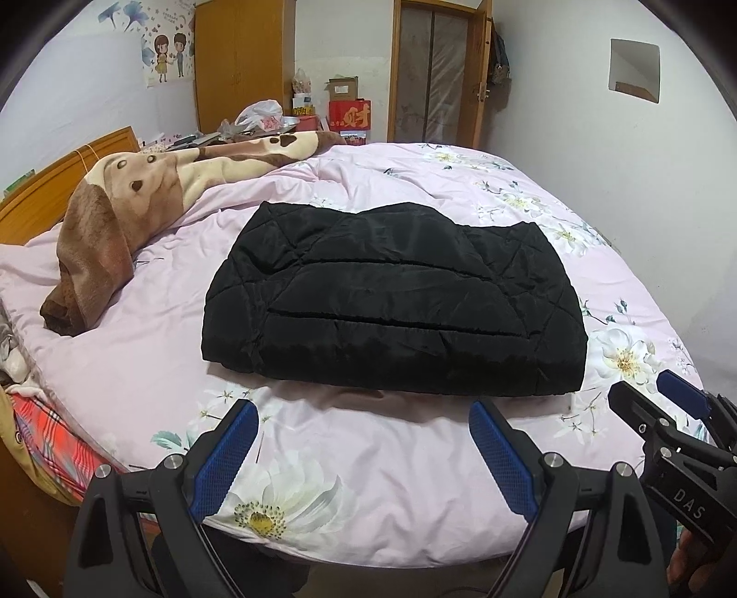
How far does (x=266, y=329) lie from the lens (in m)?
0.31

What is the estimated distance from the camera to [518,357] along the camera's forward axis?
272 mm

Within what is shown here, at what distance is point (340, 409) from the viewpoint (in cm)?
31.3

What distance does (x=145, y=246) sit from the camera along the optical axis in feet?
1.95

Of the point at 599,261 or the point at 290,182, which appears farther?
the point at 290,182

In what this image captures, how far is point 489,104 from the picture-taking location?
6.574ft

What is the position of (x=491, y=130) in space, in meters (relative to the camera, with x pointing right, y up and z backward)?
(1.248, 1.889, -2.134)

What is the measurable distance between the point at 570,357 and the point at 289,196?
74.6cm

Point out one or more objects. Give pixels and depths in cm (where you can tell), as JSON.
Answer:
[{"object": "black quilted jacket", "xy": [396, 304], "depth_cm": 29.4}, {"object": "bed", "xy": [369, 506], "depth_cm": 23.3}, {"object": "wooden headboard", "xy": [60, 184]}, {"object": "plush brown-and-cream blanket", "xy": [138, 203], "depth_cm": 50.2}]

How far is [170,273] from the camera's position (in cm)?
51.5

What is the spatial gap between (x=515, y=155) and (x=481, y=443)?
2.58 metres

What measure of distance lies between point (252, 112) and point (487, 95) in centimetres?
179.0

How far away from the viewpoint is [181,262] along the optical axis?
0.54 meters

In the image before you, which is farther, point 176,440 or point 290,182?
point 290,182

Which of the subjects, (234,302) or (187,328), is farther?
(187,328)

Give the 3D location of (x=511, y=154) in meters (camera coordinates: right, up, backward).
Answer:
(1.268, 1.455, -1.912)

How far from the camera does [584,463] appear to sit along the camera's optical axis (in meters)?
0.23

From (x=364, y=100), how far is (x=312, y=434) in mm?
2830
